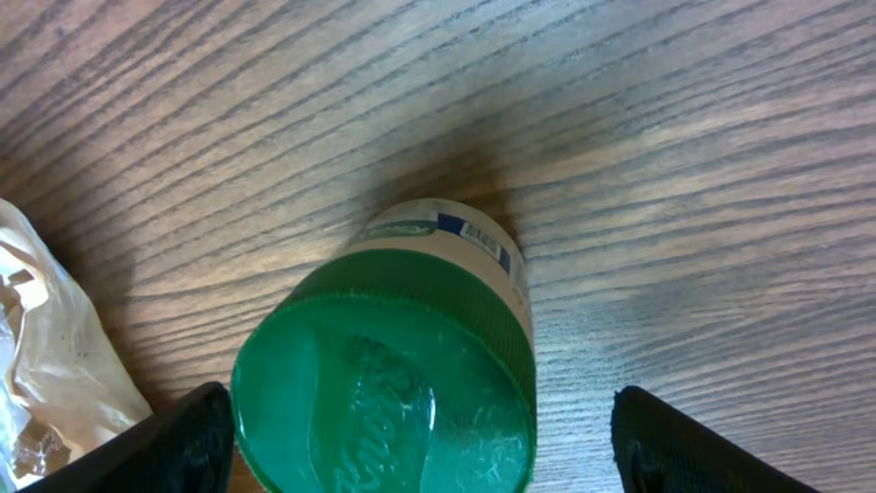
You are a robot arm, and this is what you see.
camera image wise should i go up or down to be aiming at the green-lidded jar
up

By how much, and which way, is the green-lidded jar off to the side of the gripper, in inches?
left by 0.4 inches

